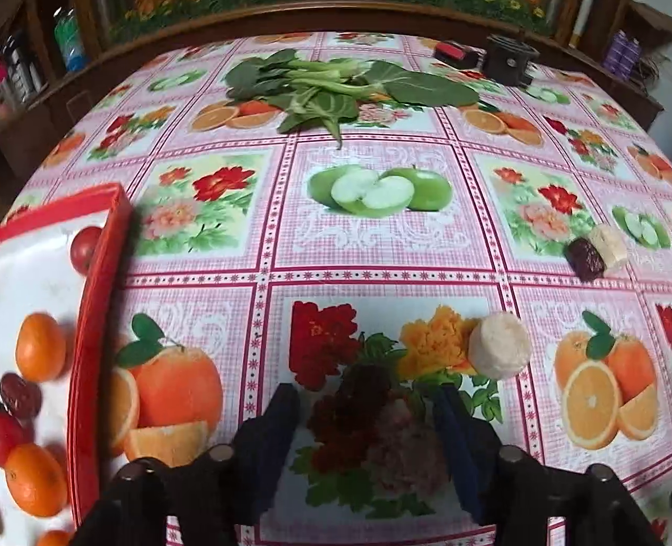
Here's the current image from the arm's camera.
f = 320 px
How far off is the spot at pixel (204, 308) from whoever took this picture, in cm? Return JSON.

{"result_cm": 15}

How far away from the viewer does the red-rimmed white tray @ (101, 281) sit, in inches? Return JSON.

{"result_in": 5}

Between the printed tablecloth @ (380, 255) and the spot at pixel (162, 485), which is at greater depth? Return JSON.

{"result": "printed tablecloth @ (380, 255)"}

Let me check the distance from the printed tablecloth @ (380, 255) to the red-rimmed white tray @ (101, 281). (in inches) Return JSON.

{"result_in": 6}

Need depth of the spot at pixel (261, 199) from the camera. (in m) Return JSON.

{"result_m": 0.19}

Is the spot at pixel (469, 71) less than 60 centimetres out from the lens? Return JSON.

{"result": true}

